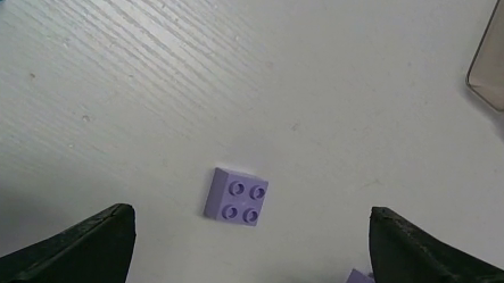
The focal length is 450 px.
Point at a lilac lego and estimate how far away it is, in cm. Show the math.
Location: (237, 194)
Edges: (209, 190), (260, 205)
Size in pixels = √((260 − 209)² + (205 − 190)²) = 53 px
Actual size ≈ 3.5 cm
Distance = focal length × actual size ÷ size in pixels = 450 × 3.5 ÷ 53 = 29.7 cm
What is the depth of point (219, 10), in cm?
27.6
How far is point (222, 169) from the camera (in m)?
0.292
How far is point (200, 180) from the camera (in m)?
0.294
